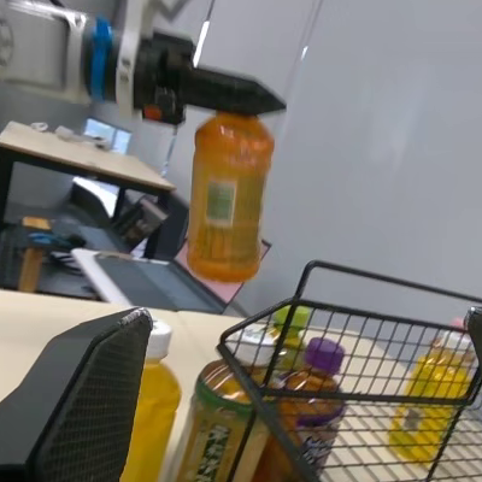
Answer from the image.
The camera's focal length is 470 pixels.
If a detector's box for the orange bottle at 234,145 landed squarely on the cap at 325,354, is the box displaced to the left or right of where it belongs?
=> Right
If y increases upward from the bottom of the image, is the y of the cap at 325,354 minus the y of the orange bottle at 234,145 negative or positive?
=> Negative
Excluding the object nearer the left edge of the view, which one remains, the cap at 325,354 or the orange bottle at 234,145?
=> The cap
Shooting from very close at one fixed distance, which of the cap at 325,354 or the orange bottle at 234,145 would need fewer photos stitched together to cover all of it?
=> The cap
